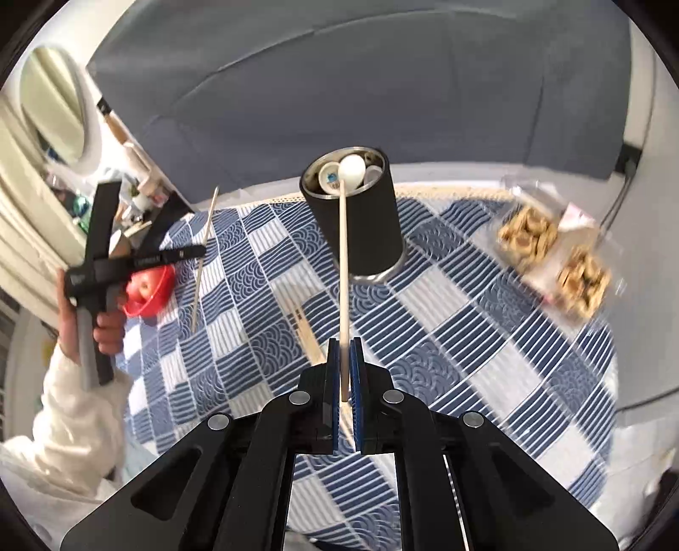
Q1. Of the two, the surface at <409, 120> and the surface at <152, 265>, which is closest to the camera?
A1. surface at <152, 265>

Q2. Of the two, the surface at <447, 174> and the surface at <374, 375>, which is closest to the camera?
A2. surface at <374, 375>

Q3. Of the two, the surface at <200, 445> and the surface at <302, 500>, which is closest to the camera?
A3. surface at <200, 445>

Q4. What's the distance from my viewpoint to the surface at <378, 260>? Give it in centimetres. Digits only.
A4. 34.5

